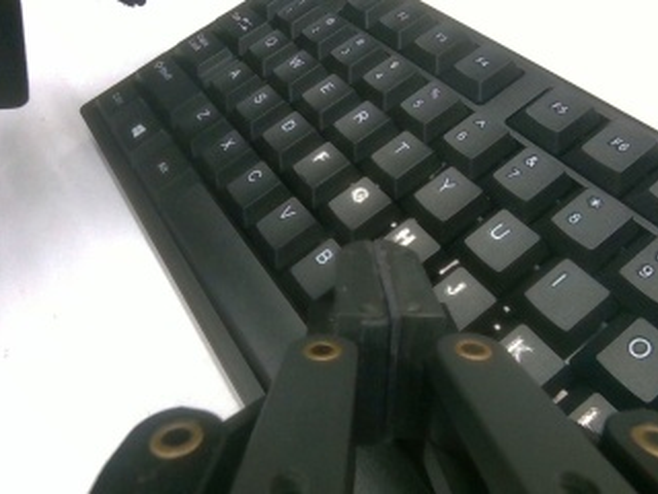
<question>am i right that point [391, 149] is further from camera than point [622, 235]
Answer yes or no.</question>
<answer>Yes.</answer>
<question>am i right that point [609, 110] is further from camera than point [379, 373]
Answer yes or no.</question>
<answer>Yes.</answer>
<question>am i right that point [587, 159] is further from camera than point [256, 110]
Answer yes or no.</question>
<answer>No.</answer>
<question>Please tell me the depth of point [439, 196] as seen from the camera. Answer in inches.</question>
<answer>Roughly 5 in.</answer>
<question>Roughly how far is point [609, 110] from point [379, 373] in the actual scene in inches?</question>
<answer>Roughly 4 in.</answer>
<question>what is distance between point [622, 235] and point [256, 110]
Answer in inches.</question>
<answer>Roughly 4 in.</answer>
